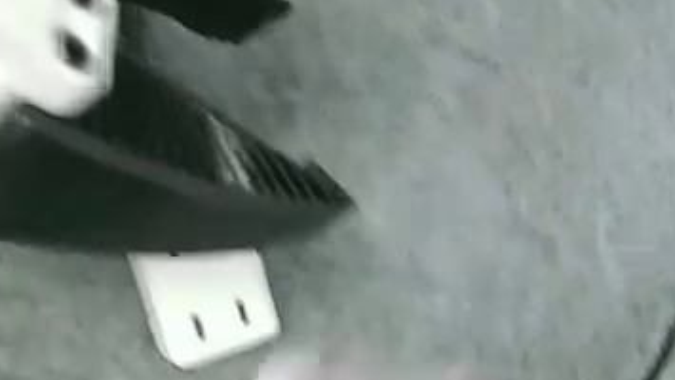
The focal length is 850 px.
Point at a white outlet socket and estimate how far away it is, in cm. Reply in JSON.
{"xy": [210, 304], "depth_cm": 21.8}
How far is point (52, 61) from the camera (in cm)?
10.6
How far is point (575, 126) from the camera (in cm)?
28.7
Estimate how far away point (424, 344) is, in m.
0.269
